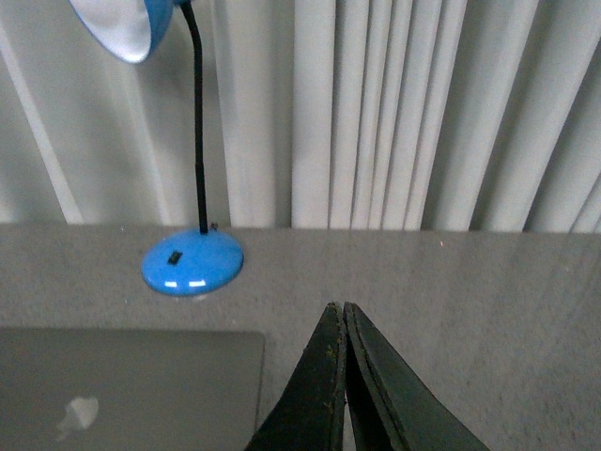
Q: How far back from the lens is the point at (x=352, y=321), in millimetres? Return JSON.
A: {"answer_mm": 89}
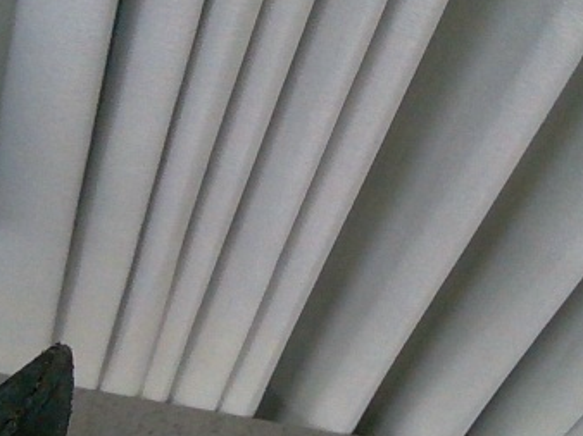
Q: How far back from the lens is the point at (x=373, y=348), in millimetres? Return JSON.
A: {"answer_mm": 495}
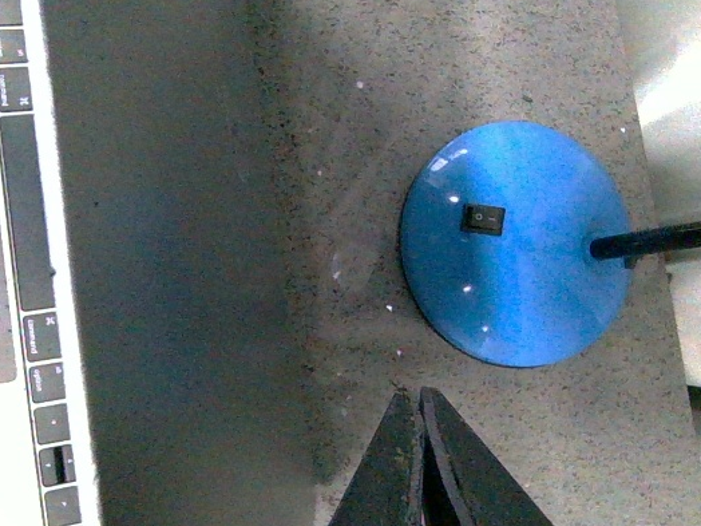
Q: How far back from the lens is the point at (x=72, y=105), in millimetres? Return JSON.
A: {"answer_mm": 78}
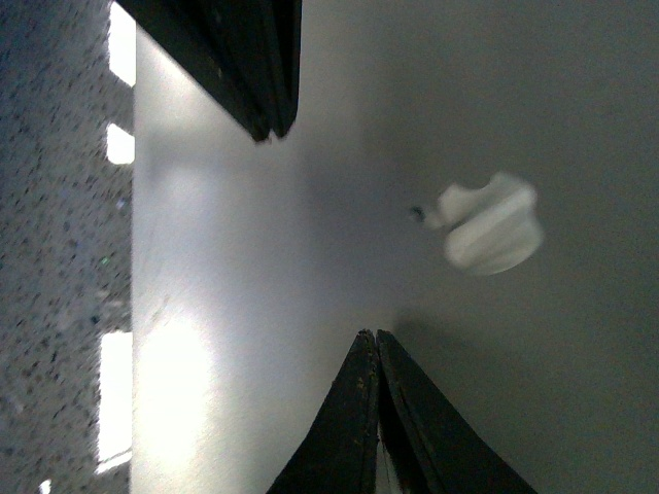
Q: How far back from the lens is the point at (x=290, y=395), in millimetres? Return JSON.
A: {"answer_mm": 111}
